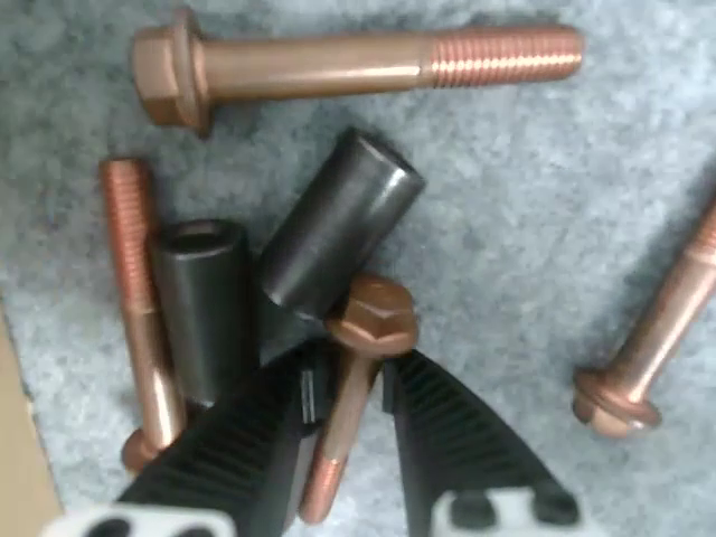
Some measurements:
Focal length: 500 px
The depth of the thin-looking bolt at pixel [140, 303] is 10.1 centimeters.
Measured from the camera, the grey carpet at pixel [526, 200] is 10.8 centimeters away.
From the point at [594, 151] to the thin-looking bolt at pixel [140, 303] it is 9.7 centimeters.
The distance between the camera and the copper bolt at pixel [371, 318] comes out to 10.0 centimeters.
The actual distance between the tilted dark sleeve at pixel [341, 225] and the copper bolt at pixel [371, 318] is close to 2.1 centimeters.
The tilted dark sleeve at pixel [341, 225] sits 9.0 centimeters from the camera.
